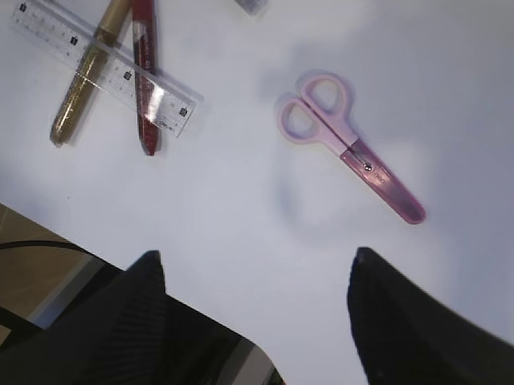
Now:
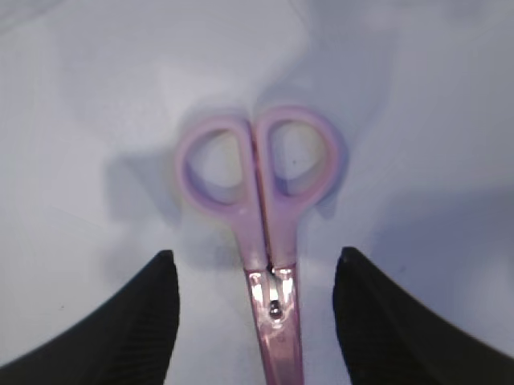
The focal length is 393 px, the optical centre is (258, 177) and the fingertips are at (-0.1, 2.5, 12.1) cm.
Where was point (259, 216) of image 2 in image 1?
[329, 126]
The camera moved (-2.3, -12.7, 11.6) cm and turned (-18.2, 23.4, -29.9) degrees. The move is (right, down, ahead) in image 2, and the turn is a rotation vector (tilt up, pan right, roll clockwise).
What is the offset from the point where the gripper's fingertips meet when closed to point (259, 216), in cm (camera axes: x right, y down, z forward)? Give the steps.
Same point in image 1: (329, 126)
Lens distortion: small
With the camera's turn undone = (329, 126) rotated by (18.2, -23.4, 29.9) degrees = (224, -2)
Disparity in y = -2 - 216 = -218 px
Pixels from centre = -2 - 177 = -179 px
Depth = (focal length × move down - pixels from centre × move ahead) / disparity = (393 × (-12.7) - (-179) × 11.6) / (-218) = (-4991.1 - (-2076.4)) / (-218) = -2914.7 / (-218) = 13.4 cm
Right of the camera = (x - centre x) × depth / focal length = (259 - 258) × 13.4 / 393 = 0.0 cm
Down from the camera = (y - centre y) × depth / focal length = (216 - 177) × 13.4 / 393 = 1.3 cm
From the fingertips = (right, down, depth) - fingertips = (0.0, 1.3, 13.4) - (-0.1, 2.5, 12.1) = (0.1, -1.2, 1.3) cm
Between the fingers? no
